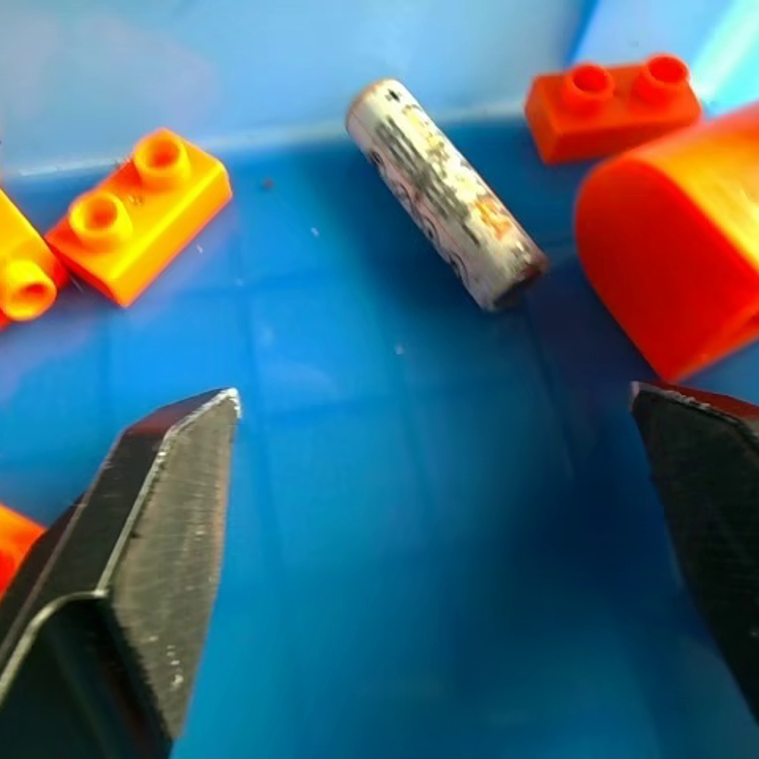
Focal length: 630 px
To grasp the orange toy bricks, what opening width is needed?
Approximately 18 millimeters
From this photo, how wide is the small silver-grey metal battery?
Approximately 14 millimeters
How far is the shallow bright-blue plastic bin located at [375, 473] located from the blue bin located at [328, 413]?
Approximately 13 millimeters
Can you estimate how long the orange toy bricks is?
Approximately 32 millimeters
